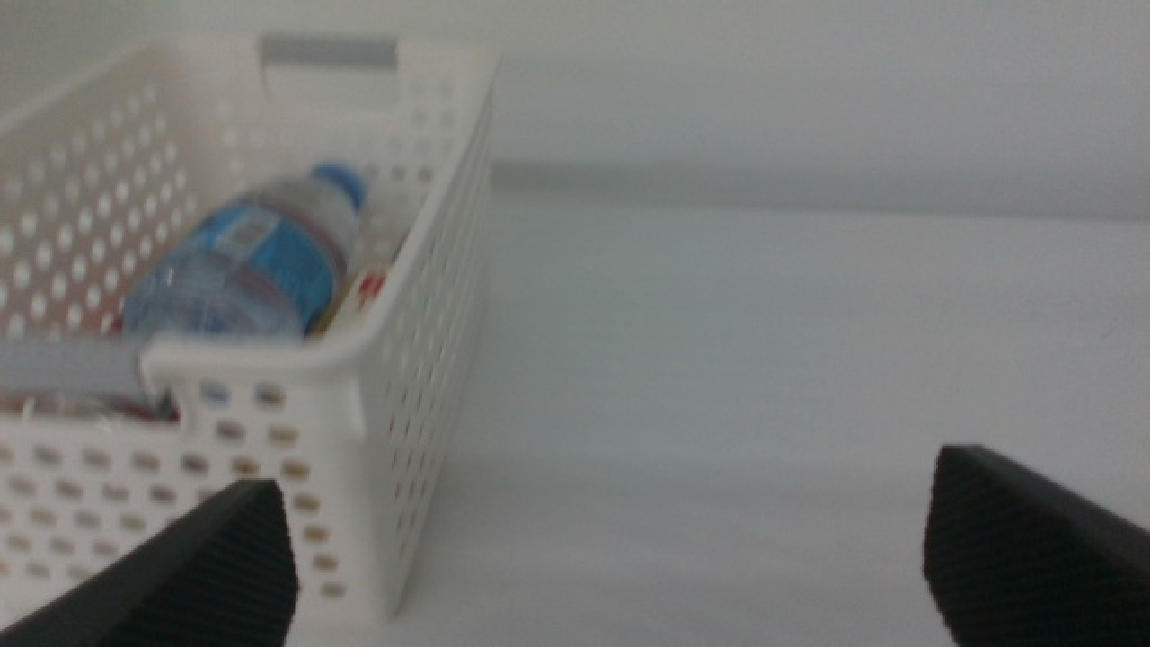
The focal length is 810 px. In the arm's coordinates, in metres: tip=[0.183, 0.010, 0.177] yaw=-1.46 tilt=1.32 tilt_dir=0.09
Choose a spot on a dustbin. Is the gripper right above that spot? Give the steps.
Dustbin: at (423, 306)
Going straight down, the gripper lands: below the picture
Error right in the picture: about -0.055 m
Error up in the picture: about 0.164 m
Picture right, in the arm's axes = (cos(yaw), sin(yaw)) = (cos(-1.46), sin(-1.46)) = (0.111, -0.994)
Picture up, in the arm's axes = (-sin(yaw), cos(yaw)) = (0.994, 0.111)
Move = error right * picture right + error up * picture up = -0.055 * (0.111, -0.994) + 0.164 * (0.994, 0.111) = (0.157, 0.073) m
New position = tip + move = (0.183, 0.010) + (0.157, 0.073) = (0.340, 0.083) m
Distance to move = sqrt(0.157^2 + 0.073^2) = 0.173 m
Lined up (within 0.02 m)? 0.173 >= 0.02, so no
